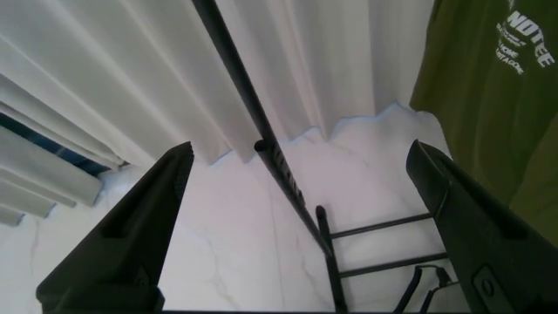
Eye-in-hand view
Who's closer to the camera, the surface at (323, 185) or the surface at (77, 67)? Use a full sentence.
Weighing the surface at (323, 185) against the surface at (77, 67) for camera distance, the nearer is the surface at (77, 67).
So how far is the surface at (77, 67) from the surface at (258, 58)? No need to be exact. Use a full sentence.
The actual distance between the surface at (77, 67) and the surface at (258, 58) is close to 62cm.
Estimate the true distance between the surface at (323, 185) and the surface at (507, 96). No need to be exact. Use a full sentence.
Taking depth into account, the surface at (323, 185) and the surface at (507, 96) are 85cm apart.
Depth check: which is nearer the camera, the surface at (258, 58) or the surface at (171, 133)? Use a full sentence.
When the surface at (258, 58) and the surface at (171, 133) are compared by distance to the camera, the closer is the surface at (258, 58).
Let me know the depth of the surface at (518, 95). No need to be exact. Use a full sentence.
From the viewpoint of this photo, the surface at (518, 95) is 39cm away.
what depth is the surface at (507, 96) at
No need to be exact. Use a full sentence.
By my estimate, the surface at (507, 96) is 40cm from the camera.
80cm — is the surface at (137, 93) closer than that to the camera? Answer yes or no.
no
